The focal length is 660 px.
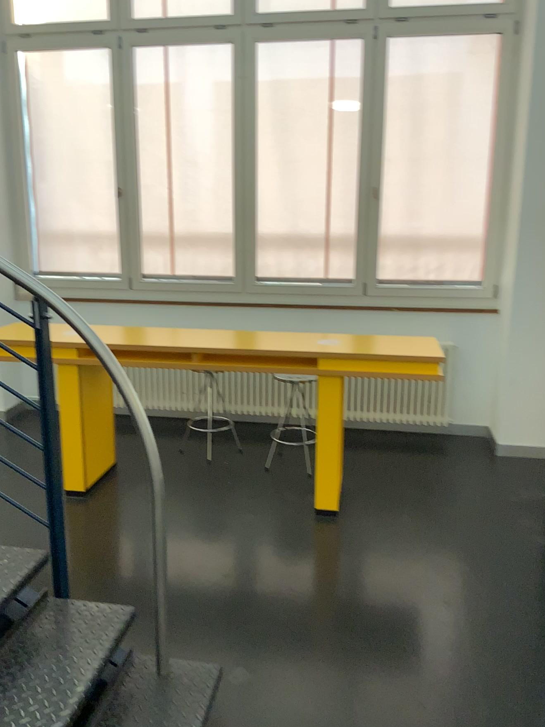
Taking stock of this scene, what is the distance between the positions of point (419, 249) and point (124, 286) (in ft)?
7.17

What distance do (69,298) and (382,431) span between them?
2460mm

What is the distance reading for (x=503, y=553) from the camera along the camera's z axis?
313cm

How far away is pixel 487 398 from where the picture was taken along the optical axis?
4.67 meters

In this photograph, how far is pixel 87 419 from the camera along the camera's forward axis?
3881mm

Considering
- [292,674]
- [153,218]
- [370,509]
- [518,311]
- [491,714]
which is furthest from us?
[153,218]

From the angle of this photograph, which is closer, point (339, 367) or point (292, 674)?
point (292, 674)

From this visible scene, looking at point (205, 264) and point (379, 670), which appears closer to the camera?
point (379, 670)

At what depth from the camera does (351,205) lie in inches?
186

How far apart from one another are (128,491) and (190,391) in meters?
1.22

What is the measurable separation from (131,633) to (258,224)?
10.2 feet

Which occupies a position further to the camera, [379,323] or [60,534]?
[379,323]

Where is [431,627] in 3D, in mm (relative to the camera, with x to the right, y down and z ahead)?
(617, 1021, 2584)

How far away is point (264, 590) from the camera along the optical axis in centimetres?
281

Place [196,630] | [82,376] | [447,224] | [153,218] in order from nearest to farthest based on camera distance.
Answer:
[196,630]
[82,376]
[447,224]
[153,218]

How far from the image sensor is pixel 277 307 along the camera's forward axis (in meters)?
4.86

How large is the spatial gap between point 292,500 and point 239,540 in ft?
1.78

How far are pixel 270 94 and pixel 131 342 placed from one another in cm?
215

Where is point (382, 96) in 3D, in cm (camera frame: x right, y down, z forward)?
(75, -182, 450)

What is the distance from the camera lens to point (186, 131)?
15.7 feet

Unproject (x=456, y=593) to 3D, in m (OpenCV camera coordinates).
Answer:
(0.78, 0.97, 2.81)

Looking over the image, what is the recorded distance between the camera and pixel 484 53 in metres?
4.31

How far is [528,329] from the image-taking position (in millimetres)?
4148
